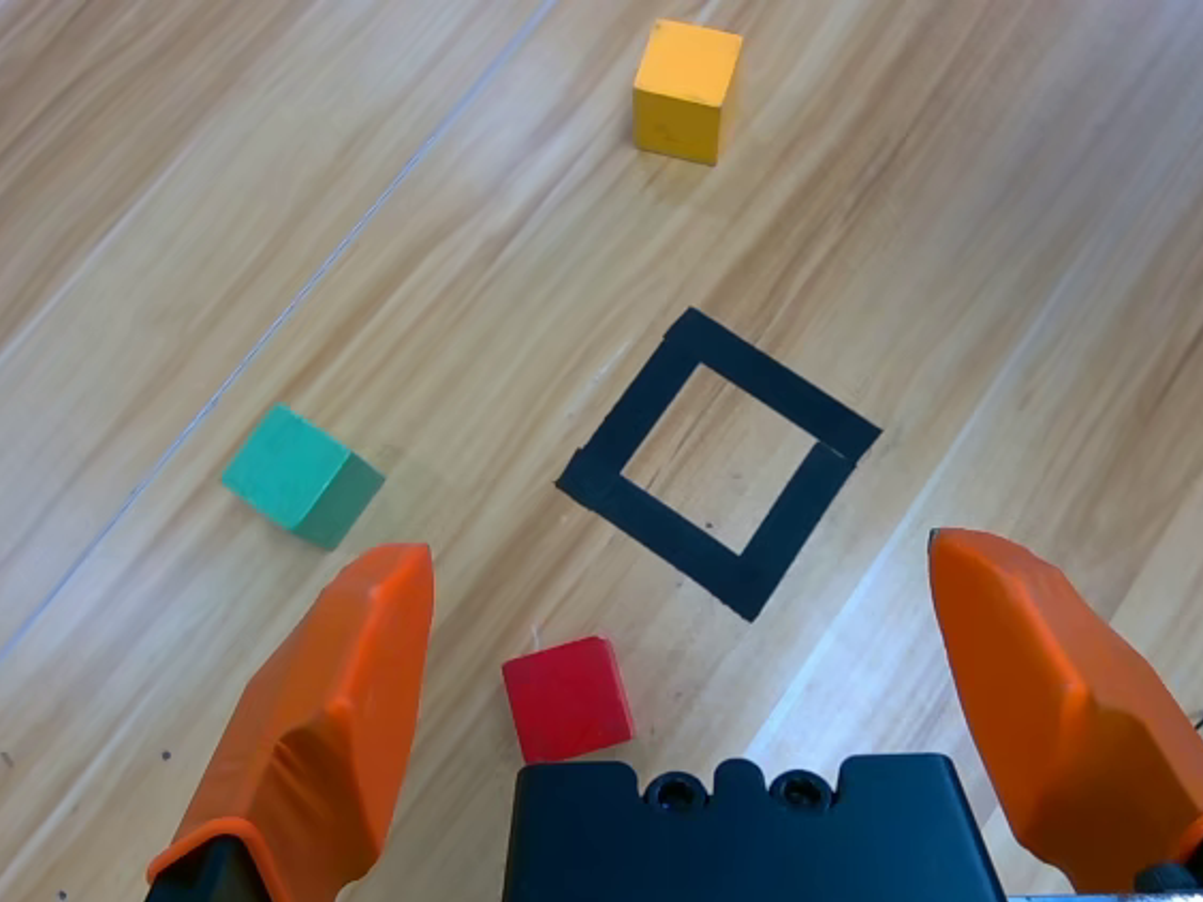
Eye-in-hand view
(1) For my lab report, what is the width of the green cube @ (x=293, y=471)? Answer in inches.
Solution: I'd estimate 2.1in.
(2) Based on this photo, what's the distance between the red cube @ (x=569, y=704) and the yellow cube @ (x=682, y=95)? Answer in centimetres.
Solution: It comes to 25.9cm.
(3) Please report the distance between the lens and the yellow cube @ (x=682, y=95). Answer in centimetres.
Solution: The camera is 35.9cm from the yellow cube @ (x=682, y=95).
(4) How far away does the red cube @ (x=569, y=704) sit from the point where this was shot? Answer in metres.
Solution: Close to 0.306m.
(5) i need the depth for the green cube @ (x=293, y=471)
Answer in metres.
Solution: I'd say 0.332m.
